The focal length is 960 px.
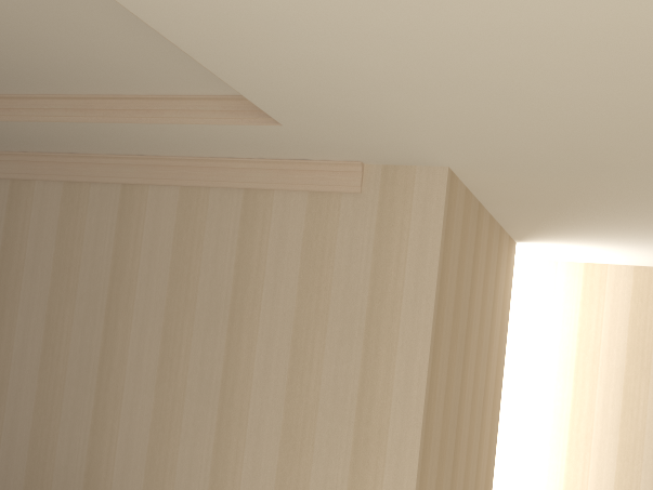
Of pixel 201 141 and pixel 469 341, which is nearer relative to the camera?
pixel 201 141

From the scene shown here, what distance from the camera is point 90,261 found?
14.6 feet

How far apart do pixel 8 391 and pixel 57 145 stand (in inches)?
46.5

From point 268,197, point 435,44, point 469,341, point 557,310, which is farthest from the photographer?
point 557,310

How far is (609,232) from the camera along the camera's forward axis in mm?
5022

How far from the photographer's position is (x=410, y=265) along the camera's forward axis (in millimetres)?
3947

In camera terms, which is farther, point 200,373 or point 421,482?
point 200,373

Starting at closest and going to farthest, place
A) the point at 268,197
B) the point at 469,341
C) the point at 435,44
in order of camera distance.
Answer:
the point at 435,44 → the point at 268,197 → the point at 469,341

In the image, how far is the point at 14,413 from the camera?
447 cm

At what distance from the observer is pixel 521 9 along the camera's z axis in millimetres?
2299

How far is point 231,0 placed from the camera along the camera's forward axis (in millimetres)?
2445

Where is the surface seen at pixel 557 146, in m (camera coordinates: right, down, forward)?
(0.83, -0.35, 3.47)

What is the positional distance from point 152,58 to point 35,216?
1.60 m

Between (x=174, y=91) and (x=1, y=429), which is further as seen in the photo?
(x=1, y=429)

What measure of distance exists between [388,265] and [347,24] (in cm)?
161

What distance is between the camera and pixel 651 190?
3994mm

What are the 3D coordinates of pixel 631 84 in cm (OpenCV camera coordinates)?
(86, -45, 273)

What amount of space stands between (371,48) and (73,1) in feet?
2.97

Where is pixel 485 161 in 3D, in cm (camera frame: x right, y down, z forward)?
(63, -33, 381)

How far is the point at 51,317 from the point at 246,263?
1.02 metres

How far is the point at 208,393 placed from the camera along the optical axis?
13.6ft

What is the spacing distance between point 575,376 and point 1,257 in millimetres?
3561

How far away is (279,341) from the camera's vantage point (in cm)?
408
